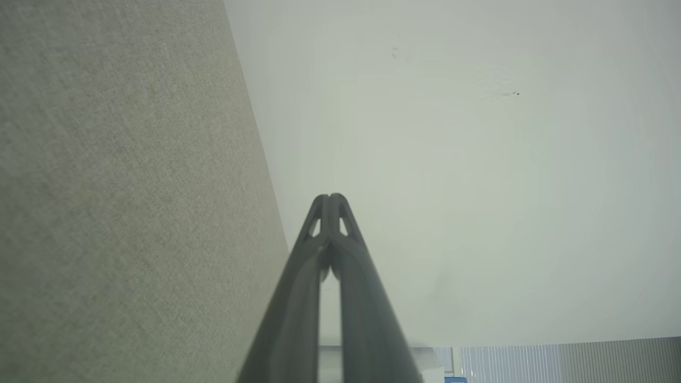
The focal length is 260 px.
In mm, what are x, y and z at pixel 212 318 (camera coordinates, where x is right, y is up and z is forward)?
(-119, -128, 242)

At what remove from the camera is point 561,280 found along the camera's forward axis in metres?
0.864

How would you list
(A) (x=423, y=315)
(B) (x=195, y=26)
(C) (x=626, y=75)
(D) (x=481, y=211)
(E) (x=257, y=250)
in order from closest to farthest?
(B) (x=195, y=26), (E) (x=257, y=250), (C) (x=626, y=75), (D) (x=481, y=211), (A) (x=423, y=315)

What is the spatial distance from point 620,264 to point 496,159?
0.593m

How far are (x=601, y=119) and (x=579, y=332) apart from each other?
0.899 m

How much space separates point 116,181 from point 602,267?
1.213 m

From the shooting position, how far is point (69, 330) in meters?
0.122

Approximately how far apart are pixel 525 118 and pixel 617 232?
501 mm

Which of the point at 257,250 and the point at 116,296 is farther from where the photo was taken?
the point at 257,250

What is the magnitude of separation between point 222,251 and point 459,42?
55.4 cm

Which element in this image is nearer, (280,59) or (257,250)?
(257,250)

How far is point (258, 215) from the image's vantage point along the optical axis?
14.85 inches

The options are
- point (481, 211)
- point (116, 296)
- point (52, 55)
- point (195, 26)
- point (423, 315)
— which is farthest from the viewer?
point (423, 315)

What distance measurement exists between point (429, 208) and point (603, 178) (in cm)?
46.6

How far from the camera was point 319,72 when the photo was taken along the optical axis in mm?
544

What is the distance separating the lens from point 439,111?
588 millimetres

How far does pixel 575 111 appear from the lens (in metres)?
0.575

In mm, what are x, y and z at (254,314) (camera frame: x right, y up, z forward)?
(-109, -173, 339)

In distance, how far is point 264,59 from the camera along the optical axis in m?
0.530

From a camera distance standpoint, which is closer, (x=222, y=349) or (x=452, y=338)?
(x=222, y=349)

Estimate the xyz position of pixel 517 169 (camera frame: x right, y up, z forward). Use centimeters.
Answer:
(46.2, 3.2, 66.5)

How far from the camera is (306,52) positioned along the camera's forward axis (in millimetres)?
523

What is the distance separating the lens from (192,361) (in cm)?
21.3
